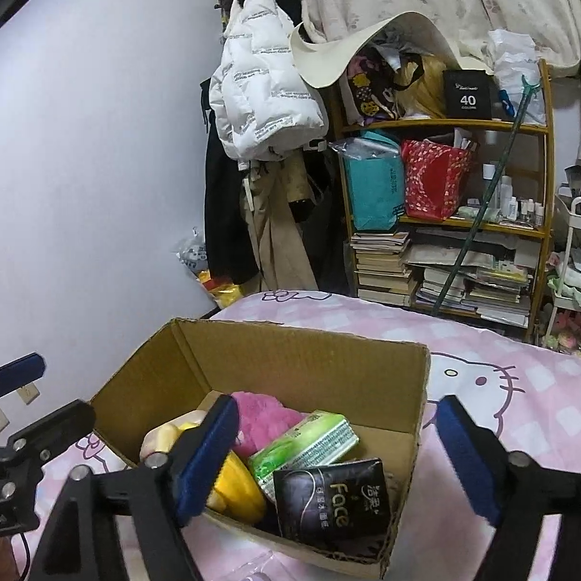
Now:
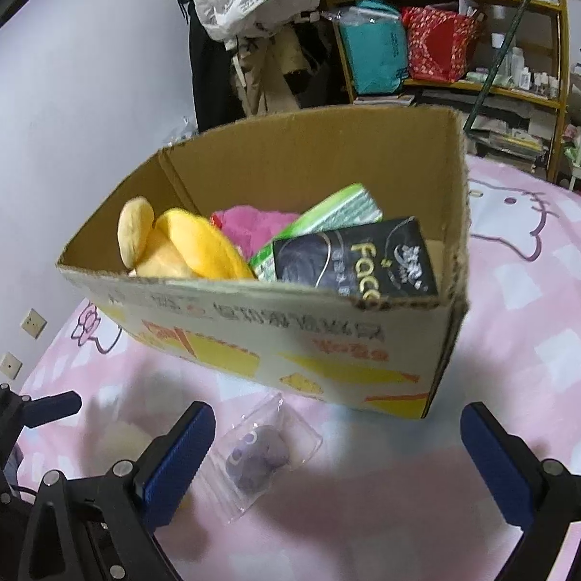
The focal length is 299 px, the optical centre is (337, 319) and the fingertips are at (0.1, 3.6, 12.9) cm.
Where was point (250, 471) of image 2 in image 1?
out of view
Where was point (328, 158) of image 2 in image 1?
[320, 369]
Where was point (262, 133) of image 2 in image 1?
[265, 337]
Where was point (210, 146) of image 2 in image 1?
[219, 332]
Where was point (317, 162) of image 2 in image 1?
[311, 370]
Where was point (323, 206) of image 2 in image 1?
[312, 432]
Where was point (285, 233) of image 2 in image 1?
[282, 449]
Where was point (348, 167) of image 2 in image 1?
[336, 379]
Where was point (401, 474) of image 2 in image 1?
out of view
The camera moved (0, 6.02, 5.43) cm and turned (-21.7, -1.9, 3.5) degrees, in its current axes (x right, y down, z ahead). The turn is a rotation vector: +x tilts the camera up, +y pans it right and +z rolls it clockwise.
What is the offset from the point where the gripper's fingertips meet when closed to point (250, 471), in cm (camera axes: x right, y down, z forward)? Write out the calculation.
Same point in image 1: out of view, so can't triangulate
Depth by eye: about 15.2 cm
Right of the camera: about -5.0 cm
Down from the camera: about 8.8 cm
Offset = (right, down, depth) - fingertips = (-5.0, 8.8, 15.2) - (0.1, 3.6, 12.9) = (-5.1, 5.2, 2.3) cm
Between the fingers? no
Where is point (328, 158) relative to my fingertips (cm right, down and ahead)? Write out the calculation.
Same point in image 1: (320, 369)
Lens distortion: too large to triangulate
Depth by eye: about 18.4 cm
Right of the camera: about -0.6 cm
Down from the camera: about -11.0 cm
Offset = (right, down, depth) - fingertips = (-0.6, -11.0, 18.4) - (0.1, 3.6, 12.9) = (-0.7, -14.6, 5.5) cm
Between the fingers? no
